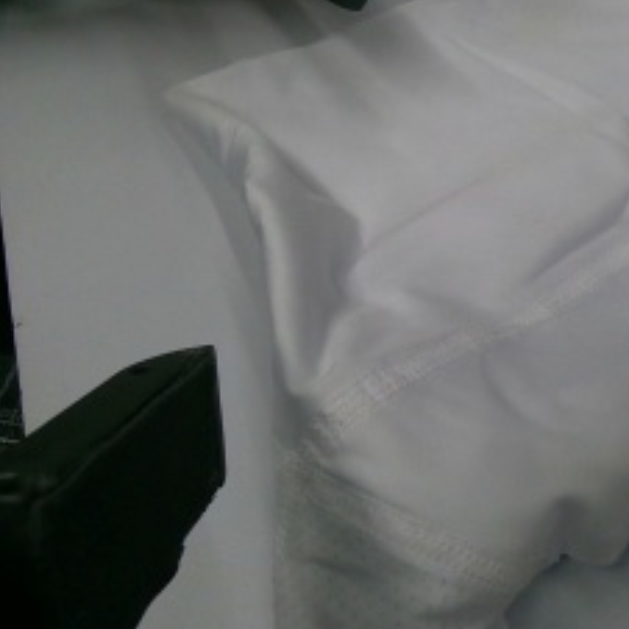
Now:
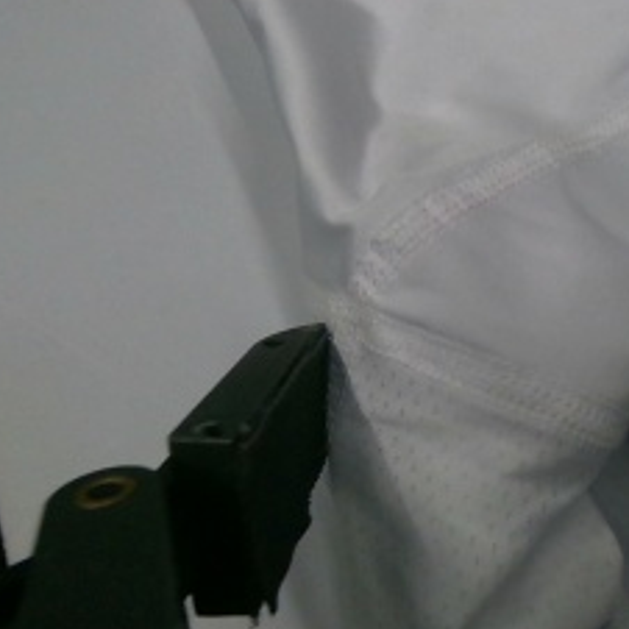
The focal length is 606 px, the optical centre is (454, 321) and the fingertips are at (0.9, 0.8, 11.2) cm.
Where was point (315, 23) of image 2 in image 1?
[303, 227]
